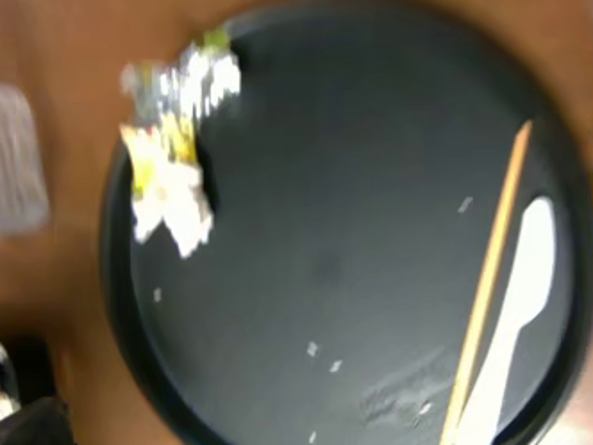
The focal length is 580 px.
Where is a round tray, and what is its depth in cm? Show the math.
Position in the image: (290, 333)
Endpoints: (204, 122), (547, 427)
Apparent span = sqrt((547 - 204)^2 + (427 - 122)^2) = 459 px
Actual span ≈ 31.7 cm
Distance = focal length * actual span / apparent span = 580 * 31.7 / 459 = 40.1 cm
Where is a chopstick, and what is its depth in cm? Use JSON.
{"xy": [499, 229], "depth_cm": 37.0}
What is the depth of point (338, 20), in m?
0.389
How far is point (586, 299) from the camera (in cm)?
35.0
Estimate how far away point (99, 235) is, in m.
0.453
